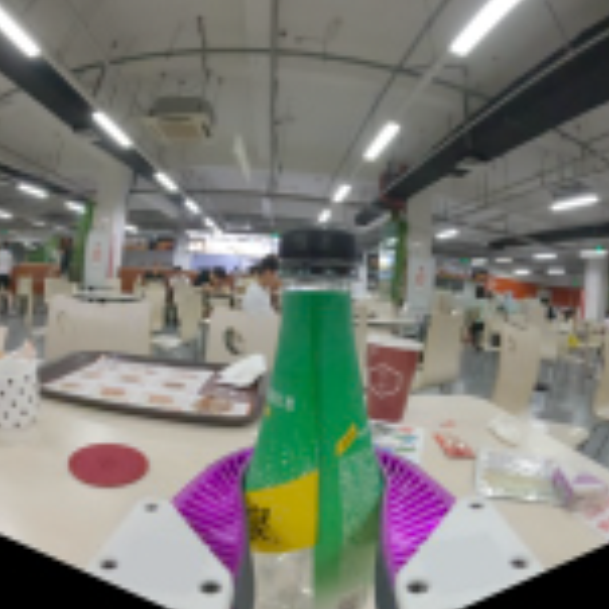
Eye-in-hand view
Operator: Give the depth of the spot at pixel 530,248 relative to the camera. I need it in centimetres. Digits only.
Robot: 709
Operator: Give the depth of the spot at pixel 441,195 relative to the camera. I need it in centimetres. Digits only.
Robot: 676
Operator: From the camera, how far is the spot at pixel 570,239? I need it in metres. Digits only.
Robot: 6.08
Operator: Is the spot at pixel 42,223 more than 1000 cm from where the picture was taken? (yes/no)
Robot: No.
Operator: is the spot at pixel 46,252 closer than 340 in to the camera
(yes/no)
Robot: Yes.
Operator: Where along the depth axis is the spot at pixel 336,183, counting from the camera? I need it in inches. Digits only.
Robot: 275
